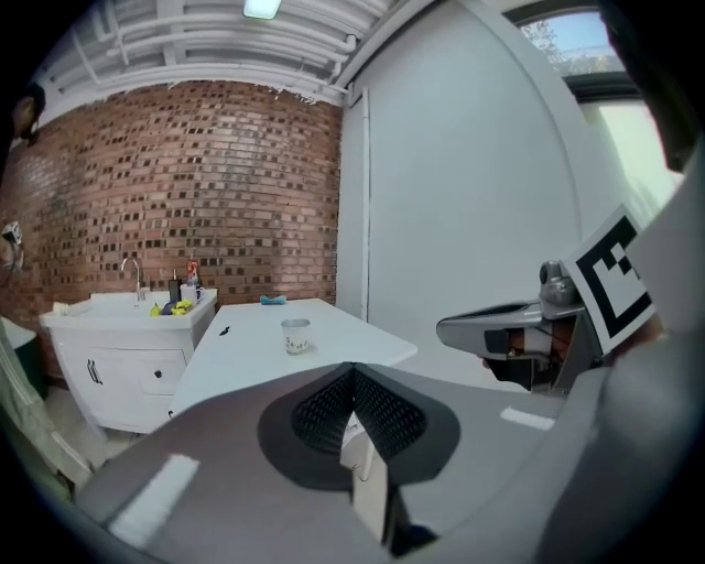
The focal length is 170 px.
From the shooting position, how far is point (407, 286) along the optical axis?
72.9 cm

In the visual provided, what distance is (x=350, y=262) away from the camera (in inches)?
43.47

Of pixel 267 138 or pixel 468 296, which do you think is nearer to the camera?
pixel 468 296

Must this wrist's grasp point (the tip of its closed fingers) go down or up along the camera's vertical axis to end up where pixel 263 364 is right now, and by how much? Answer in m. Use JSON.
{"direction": "down", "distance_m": 0.145}

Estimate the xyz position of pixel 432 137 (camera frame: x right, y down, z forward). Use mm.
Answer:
(346, -624, 543)

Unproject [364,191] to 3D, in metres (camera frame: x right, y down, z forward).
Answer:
(0.069, -0.529, 0.904)

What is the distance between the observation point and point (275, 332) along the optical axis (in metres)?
0.537

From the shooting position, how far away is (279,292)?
108.1 centimetres

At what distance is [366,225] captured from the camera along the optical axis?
2.999ft

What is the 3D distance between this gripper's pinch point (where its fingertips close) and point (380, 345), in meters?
0.396

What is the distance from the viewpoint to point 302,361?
37.4 centimetres

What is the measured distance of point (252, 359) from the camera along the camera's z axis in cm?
35.6

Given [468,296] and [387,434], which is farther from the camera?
[468,296]

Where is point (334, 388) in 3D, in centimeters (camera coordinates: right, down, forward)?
(-1.0, 6.0, 8.3)

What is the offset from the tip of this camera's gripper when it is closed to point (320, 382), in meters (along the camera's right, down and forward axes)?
(-0.025, 0.002, -0.029)

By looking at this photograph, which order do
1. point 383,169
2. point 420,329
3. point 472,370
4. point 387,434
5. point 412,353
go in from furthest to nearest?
1. point 383,169
2. point 420,329
3. point 472,370
4. point 412,353
5. point 387,434

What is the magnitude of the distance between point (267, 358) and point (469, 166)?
0.877 metres

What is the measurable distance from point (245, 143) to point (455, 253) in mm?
1423

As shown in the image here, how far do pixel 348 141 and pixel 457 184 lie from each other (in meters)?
1.029

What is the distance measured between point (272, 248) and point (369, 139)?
37.60 inches

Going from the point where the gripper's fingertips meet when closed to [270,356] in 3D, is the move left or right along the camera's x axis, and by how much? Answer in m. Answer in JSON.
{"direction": "left", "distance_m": 0.218}

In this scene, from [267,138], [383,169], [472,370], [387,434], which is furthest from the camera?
[267,138]

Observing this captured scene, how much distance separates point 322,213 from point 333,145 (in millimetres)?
620

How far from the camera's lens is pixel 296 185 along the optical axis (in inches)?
41.71

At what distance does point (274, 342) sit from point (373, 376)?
465 mm

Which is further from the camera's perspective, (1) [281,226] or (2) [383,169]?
(1) [281,226]

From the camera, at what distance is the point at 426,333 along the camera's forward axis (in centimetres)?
64.6
